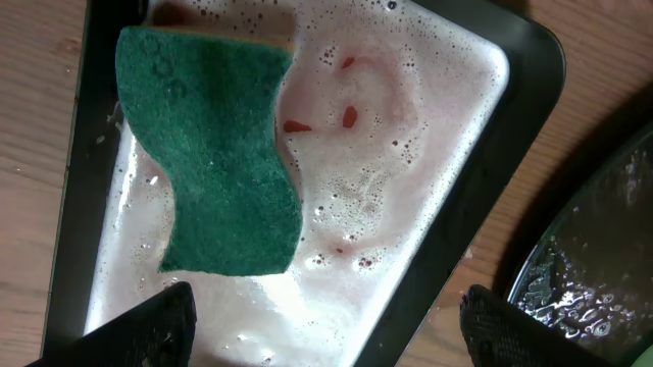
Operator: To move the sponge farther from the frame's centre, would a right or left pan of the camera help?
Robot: right
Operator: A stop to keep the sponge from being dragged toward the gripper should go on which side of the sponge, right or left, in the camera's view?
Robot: right
